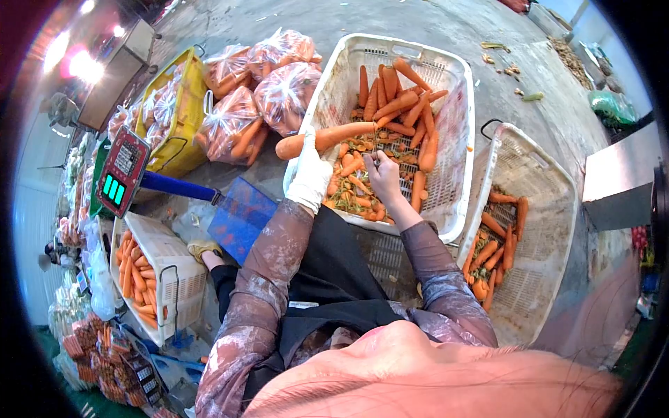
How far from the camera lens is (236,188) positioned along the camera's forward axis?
861 mm

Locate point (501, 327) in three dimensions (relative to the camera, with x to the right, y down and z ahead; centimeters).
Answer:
(64.9, 45.7, 54.6)

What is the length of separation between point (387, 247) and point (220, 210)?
2.407 feet

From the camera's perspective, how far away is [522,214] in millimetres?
682

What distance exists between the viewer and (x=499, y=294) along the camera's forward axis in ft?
2.206

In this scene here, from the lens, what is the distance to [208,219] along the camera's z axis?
0.967 metres

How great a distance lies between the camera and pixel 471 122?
0.492 meters

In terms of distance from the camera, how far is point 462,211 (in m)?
0.471

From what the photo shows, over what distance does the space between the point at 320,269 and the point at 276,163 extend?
0.664m

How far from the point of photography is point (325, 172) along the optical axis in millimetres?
401

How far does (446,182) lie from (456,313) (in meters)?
0.473

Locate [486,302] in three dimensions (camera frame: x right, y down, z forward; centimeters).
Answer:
(64.9, 39.7, 68.2)

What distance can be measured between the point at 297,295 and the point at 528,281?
0.848 meters

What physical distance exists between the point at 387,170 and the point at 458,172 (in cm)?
25.3

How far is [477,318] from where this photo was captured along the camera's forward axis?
218mm

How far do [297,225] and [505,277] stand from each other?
2.961 ft

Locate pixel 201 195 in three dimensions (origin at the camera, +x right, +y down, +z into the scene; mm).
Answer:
(-566, -60, 785)

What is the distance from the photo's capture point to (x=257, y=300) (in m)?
0.287
